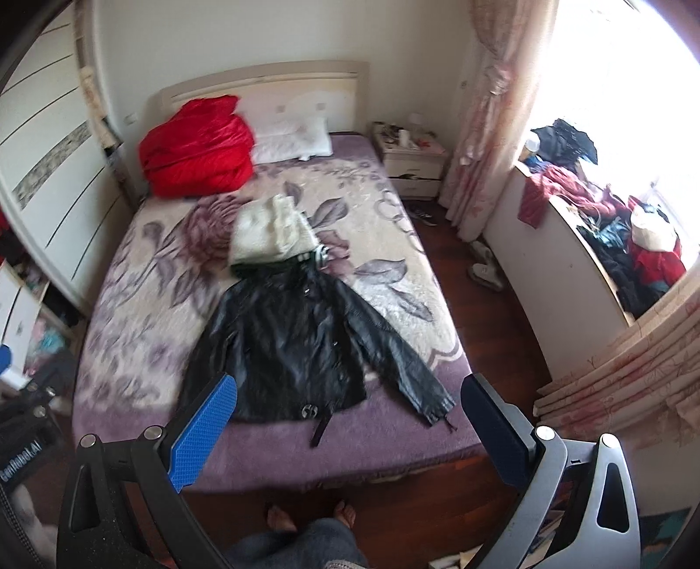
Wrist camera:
In the actual world, the bed @ (394,420) is how far from the point at (425,514)?
[1] 25 in
[2] 11 in
Answer: 1
Find the depth of the point at (271,512).
[1] 7 in
[2] 67 in
[3] 15 in
[4] 31 in
Answer: 4
How long would a straight line from the point at (513,249) to the point at (148,294) be?
[1] 136 in
[2] 76 in
[3] 43 in
Answer: 2
